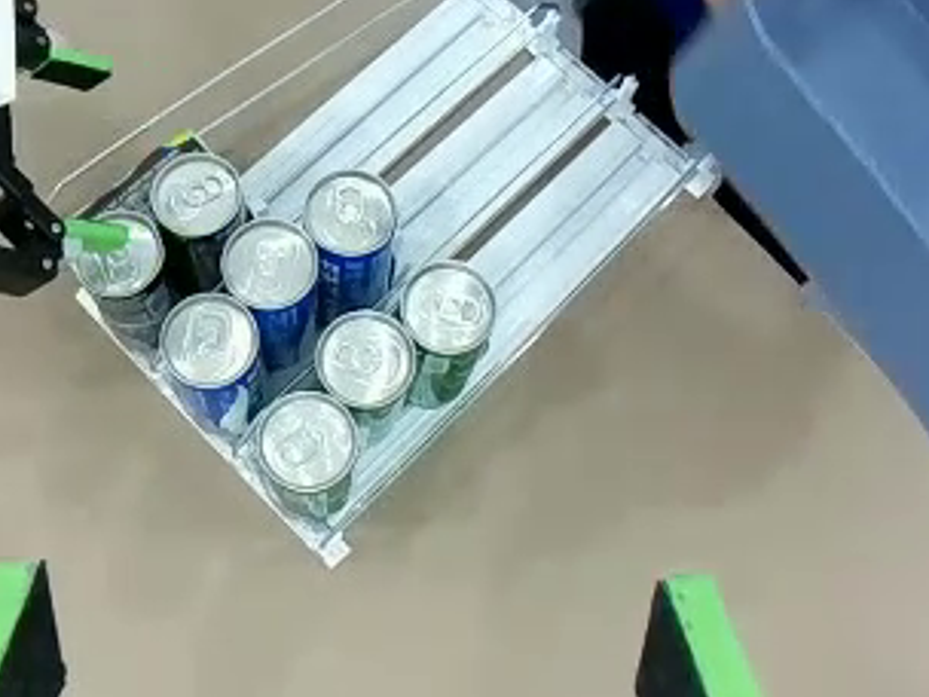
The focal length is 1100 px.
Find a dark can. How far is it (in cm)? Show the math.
Pixel: (349, 209)
Endpoints: (316, 247), (392, 247)
Size in the image = 392 - 316 = 76 px
True size: about 4.1 cm
Distance from the camera = focal length * true size / size in the image = 1100 * 4.1 / 76 = 59.3 cm
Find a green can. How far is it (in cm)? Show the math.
Pixel: (444, 301)
Endpoints: (411, 334), (490, 334)
Size in the image = 490 - 411 = 79 px
True size: about 4.2 cm
Distance from the camera = focal length * true size / size in the image = 1100 * 4.2 / 79 = 58.5 cm
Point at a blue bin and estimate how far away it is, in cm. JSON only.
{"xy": [893, 87], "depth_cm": 55.9}
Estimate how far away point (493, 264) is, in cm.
73.0
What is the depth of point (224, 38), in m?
0.794
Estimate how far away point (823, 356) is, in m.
0.714
